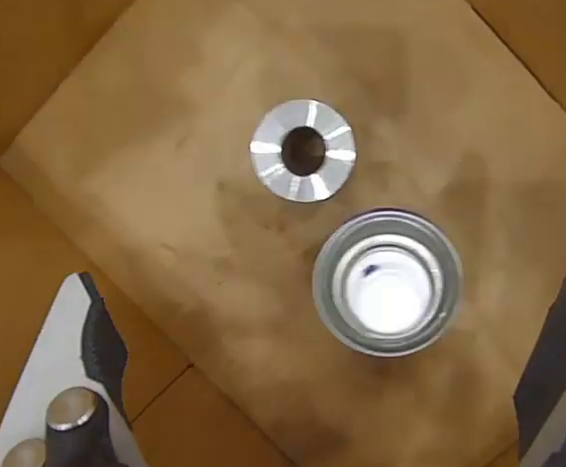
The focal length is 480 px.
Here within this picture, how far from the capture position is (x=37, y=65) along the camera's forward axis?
0.224 meters

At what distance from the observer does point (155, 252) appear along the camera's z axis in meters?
0.249

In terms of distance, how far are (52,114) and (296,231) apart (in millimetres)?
133

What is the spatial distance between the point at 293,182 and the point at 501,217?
9.9 cm

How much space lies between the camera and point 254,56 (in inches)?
8.92

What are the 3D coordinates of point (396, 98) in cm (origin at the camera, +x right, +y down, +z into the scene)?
(5.2, -6.1, 21.6)

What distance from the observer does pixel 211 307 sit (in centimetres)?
24.8

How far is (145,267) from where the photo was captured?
0.825 ft

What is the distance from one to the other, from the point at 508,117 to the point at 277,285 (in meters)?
0.136

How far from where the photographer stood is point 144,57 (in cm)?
23.7

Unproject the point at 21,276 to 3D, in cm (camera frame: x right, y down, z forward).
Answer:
(-10.8, 1.8, 21.8)

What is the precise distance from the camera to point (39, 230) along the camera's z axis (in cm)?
24.5

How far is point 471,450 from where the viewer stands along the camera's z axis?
0.234 meters

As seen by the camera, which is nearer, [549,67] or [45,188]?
[549,67]

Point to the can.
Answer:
[385, 295]

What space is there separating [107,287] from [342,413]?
0.431 ft
